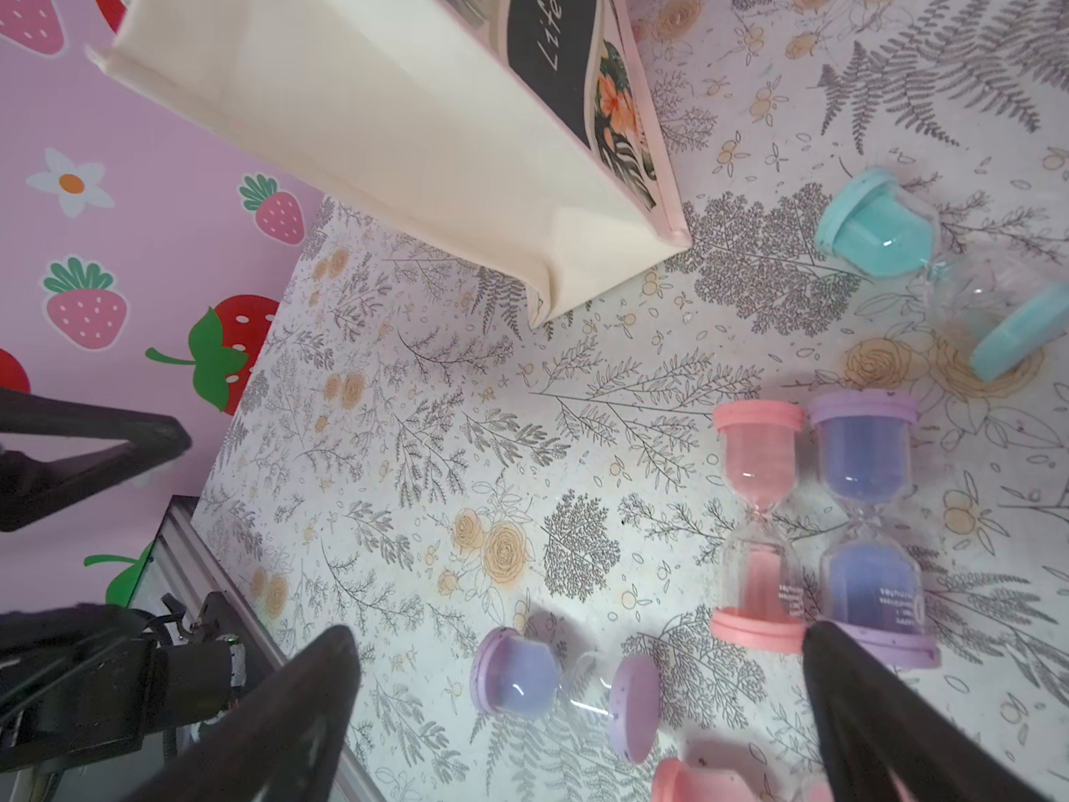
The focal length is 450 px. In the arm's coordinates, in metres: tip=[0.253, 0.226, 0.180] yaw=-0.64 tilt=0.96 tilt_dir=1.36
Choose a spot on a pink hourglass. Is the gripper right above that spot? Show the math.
Pink hourglass: pixel (753, 621)
Going straight down, the gripper lands at: (729, 621)
Gap right in the image: about 0.011 m
Gap up in the image: about 0.001 m
Image right, in the arm's axes = (cos(yaw), sin(yaw)) = (cos(-0.64), sin(-0.64)) = (0.802, -0.597)
Image up, in the arm's axes = (-sin(yaw), cos(yaw)) = (0.597, 0.802)
Move = gap right * image right + gap up * image up = 0.011 * (0.802, -0.597) + 0.001 * (0.597, 0.802) = (0.009, -0.006) m
New position = tip + move = (0.253, 0.226) + (0.009, -0.006) = (0.262, 0.220) m
Distance to move = sqrt(0.009^2 + (-0.006)^2) = 0.011 m
Lined up (within 0.02 m)? 0.011 < 0.02, so yes
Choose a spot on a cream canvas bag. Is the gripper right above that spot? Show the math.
Cream canvas bag: pixel (470, 116)
Going straight down, the gripper lands at: (729, 621)
Gap right in the image: about -0.070 m
Gap up in the image: about 0.208 m
Image right, in the arm's axes = (cos(yaw), sin(yaw)) = (cos(-0.64), sin(-0.64)) = (0.802, -0.597)
Image up, in the arm's axes = (-sin(yaw), cos(yaw)) = (0.597, 0.802)
Move = gap right * image right + gap up * image up = -0.070 * (0.802, -0.597) + 0.208 * (0.597, 0.802) = (0.068, 0.209) m
New position = tip + move = (0.253, 0.226) + (0.068, 0.209) = (0.321, 0.435) m
Distance to move = sqrt(0.068^2 + 0.209^2) = 0.220 m
Lined up (within 0.02 m)? 0.220 >= 0.02, so no
